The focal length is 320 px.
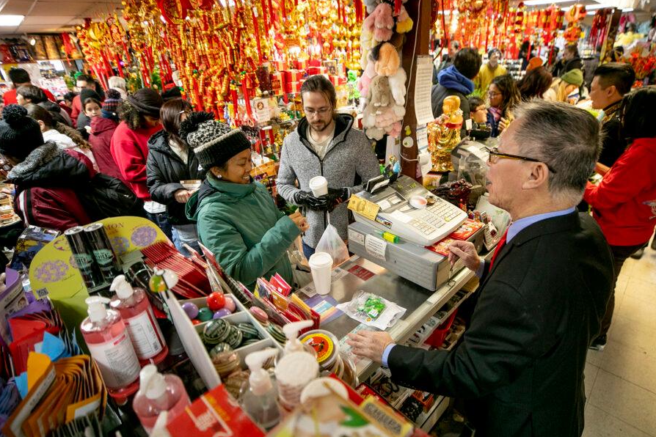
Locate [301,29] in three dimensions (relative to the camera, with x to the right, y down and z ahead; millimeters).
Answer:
(-374, -2730, 4705)

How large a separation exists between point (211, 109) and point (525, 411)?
4.57 metres

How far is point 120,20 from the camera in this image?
7.77 meters

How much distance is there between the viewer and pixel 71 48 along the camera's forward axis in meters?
10.4

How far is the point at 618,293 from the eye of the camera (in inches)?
132

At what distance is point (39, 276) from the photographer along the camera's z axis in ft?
3.25

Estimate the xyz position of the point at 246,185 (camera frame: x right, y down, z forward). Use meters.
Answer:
(-0.42, -0.17, 1.68)

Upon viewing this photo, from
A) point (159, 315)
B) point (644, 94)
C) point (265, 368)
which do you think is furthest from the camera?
point (644, 94)

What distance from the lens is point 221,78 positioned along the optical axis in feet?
13.7

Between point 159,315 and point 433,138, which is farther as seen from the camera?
point 433,138

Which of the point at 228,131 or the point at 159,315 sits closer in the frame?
the point at 159,315

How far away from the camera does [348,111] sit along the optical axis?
463 cm

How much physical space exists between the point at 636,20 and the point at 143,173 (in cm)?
1766

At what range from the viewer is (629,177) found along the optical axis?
2.11 metres

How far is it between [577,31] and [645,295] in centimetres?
668

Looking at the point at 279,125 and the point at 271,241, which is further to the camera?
the point at 279,125

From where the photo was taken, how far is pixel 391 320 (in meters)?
1.45

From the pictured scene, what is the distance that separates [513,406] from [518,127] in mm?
973

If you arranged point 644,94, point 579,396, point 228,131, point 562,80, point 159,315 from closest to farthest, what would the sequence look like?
point 159,315
point 579,396
point 228,131
point 644,94
point 562,80

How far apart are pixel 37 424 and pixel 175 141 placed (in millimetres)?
2461

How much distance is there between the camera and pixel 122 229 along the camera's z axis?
1.10 metres

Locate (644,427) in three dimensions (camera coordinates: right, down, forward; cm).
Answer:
(211, 140, 212)

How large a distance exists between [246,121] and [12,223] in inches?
93.9
